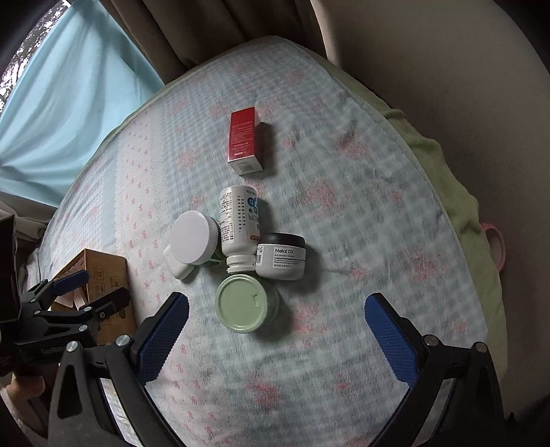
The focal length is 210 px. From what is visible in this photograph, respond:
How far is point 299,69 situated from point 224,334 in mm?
505

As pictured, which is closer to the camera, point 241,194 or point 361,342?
point 361,342

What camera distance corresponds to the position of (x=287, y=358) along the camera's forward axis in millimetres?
230

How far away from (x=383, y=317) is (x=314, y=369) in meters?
0.17

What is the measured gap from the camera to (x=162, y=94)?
45.2 centimetres

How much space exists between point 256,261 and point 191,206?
164mm

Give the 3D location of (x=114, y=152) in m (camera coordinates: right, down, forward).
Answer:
(-0.491, -0.254, 0.470)

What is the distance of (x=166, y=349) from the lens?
0.08 metres

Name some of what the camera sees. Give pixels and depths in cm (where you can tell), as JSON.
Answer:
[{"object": "black-lidded Metal DX jar", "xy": [281, 256], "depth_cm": 21.9}, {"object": "white-lidded jar", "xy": [191, 237], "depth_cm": 25.2}, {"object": "white earbud case", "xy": [178, 264]}, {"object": "open cardboard box", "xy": [103, 278], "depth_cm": 27.9}, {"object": "green-lidded jar", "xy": [245, 302], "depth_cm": 23.1}, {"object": "red box", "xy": [244, 140], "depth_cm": 28.1}]

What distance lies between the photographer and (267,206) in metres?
0.29

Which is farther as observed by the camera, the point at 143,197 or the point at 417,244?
the point at 143,197

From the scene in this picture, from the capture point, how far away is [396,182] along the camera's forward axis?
0.773 ft

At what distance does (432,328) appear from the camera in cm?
18.3

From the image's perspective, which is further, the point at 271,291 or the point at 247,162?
the point at 247,162

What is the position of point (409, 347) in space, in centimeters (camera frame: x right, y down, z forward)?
(5.3, 4.5, 6.3)

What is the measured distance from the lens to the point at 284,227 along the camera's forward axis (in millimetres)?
274

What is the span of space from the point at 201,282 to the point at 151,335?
0.753 feet

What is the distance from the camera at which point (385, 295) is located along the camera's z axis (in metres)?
0.21
